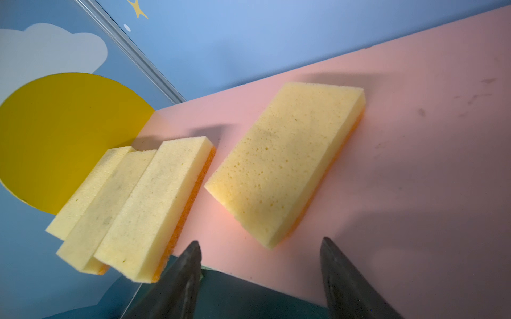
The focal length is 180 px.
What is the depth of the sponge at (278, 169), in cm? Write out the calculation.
True size: about 11.6 cm
Opposite edges: (237, 221), (346, 86)
Apparent size = sqrt((346 - 237)^2 + (221 - 86)^2) = 174 px
Depth = focal length * true size / apparent size = 180 * 11.6 / 174 = 12.0 cm
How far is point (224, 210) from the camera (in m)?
0.15
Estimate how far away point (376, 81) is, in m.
0.15
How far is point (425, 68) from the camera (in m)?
0.13
